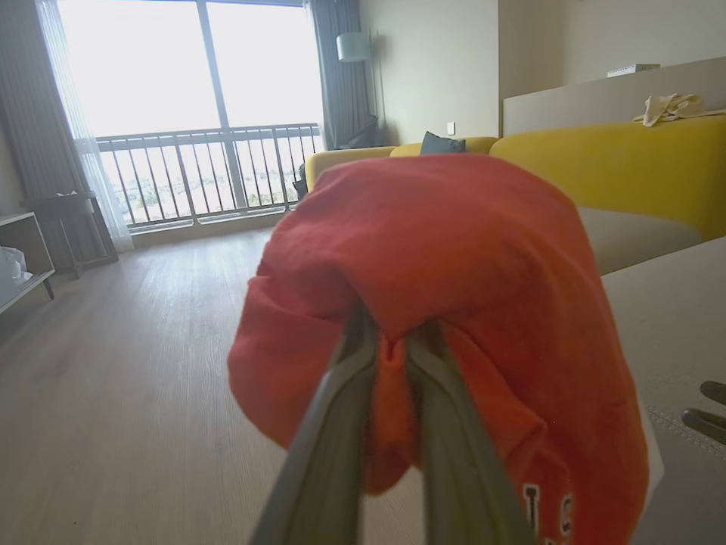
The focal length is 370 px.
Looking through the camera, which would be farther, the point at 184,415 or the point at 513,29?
the point at 513,29

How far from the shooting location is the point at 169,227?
3195 mm

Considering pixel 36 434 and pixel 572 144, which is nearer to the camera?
pixel 36 434

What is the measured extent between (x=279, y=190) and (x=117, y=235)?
1.339 m

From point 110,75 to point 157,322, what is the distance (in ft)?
7.772

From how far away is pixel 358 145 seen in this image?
3.287 metres

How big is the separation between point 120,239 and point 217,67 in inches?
63.55

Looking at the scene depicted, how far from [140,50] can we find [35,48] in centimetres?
68.9

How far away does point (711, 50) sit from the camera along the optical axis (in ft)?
4.135

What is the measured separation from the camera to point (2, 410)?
117.8 centimetres

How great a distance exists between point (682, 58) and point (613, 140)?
2.297 ft

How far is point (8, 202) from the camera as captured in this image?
2410 mm

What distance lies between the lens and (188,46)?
3070mm

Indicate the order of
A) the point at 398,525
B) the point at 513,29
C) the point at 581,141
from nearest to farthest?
the point at 398,525 → the point at 581,141 → the point at 513,29

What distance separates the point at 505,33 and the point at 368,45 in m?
1.565

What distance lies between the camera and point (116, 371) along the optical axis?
1.327 m

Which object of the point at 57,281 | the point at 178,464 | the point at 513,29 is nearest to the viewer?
the point at 178,464

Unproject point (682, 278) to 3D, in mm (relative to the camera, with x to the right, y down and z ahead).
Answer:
(558, 13, 581)

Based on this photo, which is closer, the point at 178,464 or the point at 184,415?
the point at 178,464

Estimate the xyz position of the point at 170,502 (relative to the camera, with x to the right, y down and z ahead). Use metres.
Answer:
(-0.391, 0.468, 0.789)

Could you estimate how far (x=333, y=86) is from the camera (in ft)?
11.054

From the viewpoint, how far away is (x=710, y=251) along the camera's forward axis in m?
0.677

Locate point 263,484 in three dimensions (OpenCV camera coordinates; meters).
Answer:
(-0.203, 0.437, 0.788)
